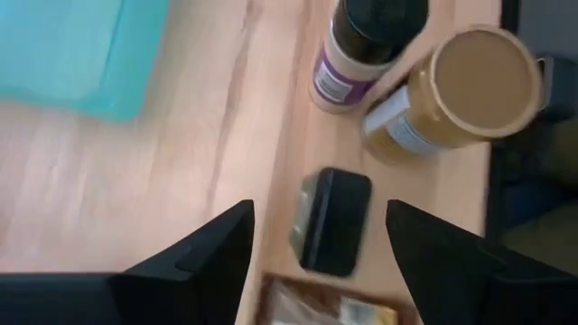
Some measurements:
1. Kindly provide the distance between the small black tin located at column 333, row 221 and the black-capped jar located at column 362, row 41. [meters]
0.092 meters
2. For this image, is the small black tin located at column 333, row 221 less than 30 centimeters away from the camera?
yes
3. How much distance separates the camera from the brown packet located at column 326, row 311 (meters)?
0.222 meters
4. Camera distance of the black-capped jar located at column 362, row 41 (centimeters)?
14.3 centimeters
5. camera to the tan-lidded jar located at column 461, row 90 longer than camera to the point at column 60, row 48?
no
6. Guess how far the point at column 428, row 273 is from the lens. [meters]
0.078 meters
